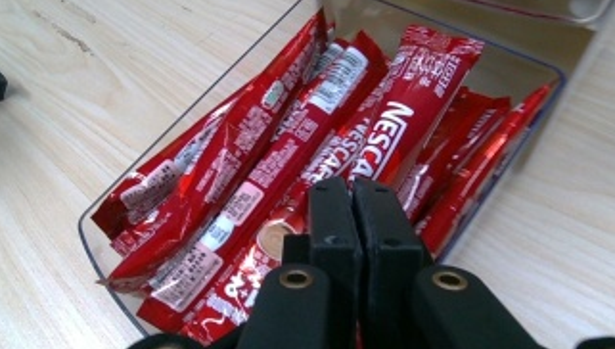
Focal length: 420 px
Subtracting the depth of the point at (545, 112) from that of the point at (267, 48) gives 6.1in.
Subtracting the depth of the point at (332, 257) from that of the point at (550, 0) gives 2.5in.
Subtracting the depth of the point at (378, 342) from that of the point at (159, 50) gives 9.5in.
From the viewpoint of this photo, the point at (322, 160) is 6.6in away.
The point at (550, 0) lies at a distance from the point at (322, 160) of about 3.8in.
Between the point at (159, 50) and the point at (545, 112), the distance is 10.6in.
The segment joining the point at (378, 342) and the point at (267, 48) has a length of 10.4in.
